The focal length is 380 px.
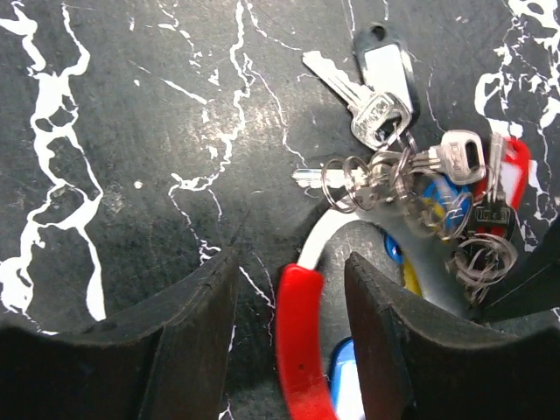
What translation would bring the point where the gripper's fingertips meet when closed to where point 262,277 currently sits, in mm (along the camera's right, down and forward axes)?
(-11, 9, 11)

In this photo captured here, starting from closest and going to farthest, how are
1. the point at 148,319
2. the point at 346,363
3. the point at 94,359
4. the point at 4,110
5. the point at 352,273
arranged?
the point at 94,359
the point at 148,319
the point at 352,273
the point at 4,110
the point at 346,363

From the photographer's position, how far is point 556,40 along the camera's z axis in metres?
0.179

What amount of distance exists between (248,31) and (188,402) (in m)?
0.136

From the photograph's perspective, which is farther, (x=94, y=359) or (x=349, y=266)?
(x=349, y=266)

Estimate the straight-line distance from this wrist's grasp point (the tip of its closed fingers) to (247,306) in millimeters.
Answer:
30

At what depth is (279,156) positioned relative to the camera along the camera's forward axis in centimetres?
15.9

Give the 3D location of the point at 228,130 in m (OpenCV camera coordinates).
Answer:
(-0.020, -0.032, 0.155)

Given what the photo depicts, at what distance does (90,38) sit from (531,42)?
0.645ft

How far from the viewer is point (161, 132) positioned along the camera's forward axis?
150 millimetres

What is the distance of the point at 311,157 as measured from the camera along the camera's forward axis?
0.161 meters

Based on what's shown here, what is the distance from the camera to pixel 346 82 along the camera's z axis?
0.529ft

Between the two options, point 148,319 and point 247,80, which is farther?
point 247,80

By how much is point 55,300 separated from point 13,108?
0.073 m

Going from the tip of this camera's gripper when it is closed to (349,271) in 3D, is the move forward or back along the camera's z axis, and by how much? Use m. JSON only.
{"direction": "back", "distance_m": 0.025}

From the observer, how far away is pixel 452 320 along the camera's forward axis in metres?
0.078

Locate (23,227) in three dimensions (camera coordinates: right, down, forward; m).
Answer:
(-0.095, 0.006, 0.143)

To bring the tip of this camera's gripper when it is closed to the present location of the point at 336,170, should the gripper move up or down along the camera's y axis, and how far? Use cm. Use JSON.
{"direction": "up", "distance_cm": 3.6}

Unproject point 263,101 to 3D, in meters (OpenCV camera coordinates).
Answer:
(-0.006, -0.045, 0.156)

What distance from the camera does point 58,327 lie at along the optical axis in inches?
5.80

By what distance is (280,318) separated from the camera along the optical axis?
0.508ft

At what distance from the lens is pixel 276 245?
16.0 centimetres

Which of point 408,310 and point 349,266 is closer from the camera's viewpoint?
point 408,310

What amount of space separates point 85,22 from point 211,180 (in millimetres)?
75

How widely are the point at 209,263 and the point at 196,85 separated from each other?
7.3 centimetres

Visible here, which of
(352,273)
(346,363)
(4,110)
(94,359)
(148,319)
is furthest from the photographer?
(346,363)

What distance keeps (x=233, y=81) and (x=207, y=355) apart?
10.6 cm
